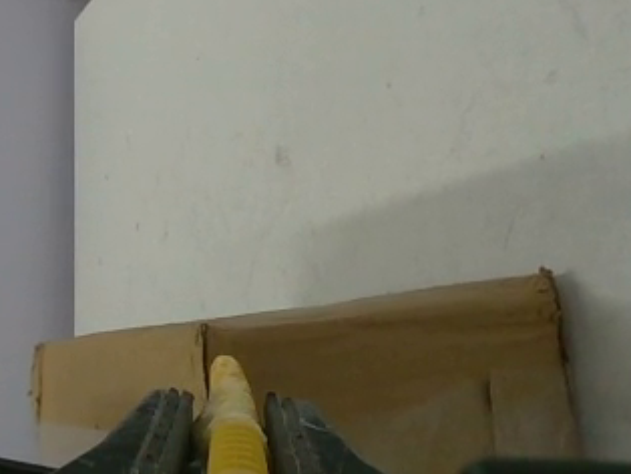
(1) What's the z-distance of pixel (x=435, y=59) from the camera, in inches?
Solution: 13 in
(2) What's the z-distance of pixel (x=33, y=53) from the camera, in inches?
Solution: 35 in
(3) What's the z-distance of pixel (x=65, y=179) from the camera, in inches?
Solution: 36 in
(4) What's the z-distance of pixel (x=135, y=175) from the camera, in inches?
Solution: 26 in
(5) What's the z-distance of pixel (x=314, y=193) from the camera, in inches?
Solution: 16 in
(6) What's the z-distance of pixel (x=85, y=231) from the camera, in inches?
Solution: 32 in
